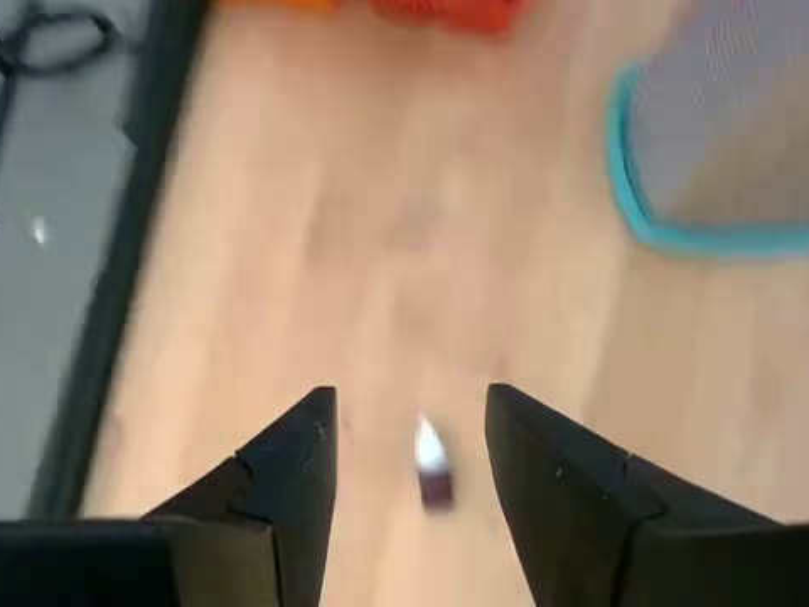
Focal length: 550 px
Where is the small bottle relative to my fingertips, in my own frame? No need to be exact.
Answer:
You'd move 32 mm to the right, 136 mm down and 164 mm forward.
What is the depth gap between the gripper fingertips and the grater, along the approach direction only? No need to be exact.
Answer:
112 mm more.
Could you work out how far sideways the hand has to go to line up with the grater? No need to be exact.
Answer:
From here, 137 mm to the right.
